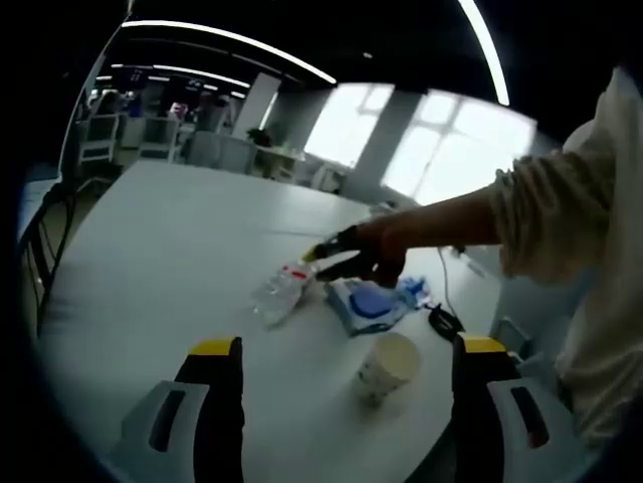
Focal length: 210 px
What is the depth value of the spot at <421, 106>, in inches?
99 in
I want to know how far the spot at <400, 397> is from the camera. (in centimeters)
24 cm
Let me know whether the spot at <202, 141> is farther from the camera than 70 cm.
yes
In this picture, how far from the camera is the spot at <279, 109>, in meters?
5.10 m
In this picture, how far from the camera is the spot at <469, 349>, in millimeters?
83 mm
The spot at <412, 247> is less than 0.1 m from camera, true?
no
